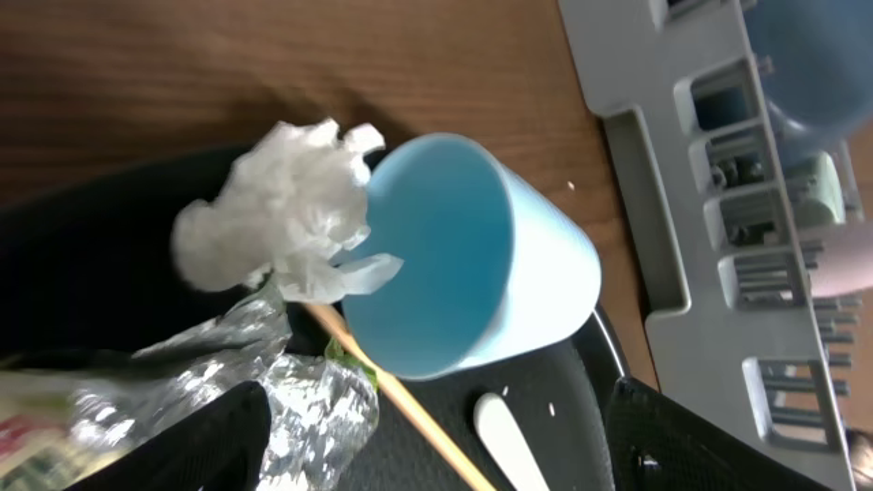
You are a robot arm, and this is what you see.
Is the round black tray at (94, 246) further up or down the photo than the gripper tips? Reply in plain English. The round black tray at (94, 246) is further up in the photo.
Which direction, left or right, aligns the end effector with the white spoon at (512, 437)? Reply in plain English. I'm going with right.
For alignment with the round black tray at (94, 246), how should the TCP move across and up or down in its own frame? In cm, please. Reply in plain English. It's 9.0 centimetres left and 2.1 centimetres up in the gripper's frame.
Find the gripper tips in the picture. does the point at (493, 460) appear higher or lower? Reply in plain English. In the picture, the point at (493, 460) appears lower than the gripper tips.
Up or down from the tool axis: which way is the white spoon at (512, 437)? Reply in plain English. In the end effector's frame, the vertical direction toward the white spoon at (512, 437) is down.
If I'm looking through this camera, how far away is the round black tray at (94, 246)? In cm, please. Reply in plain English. Looks like 11.5 centimetres.
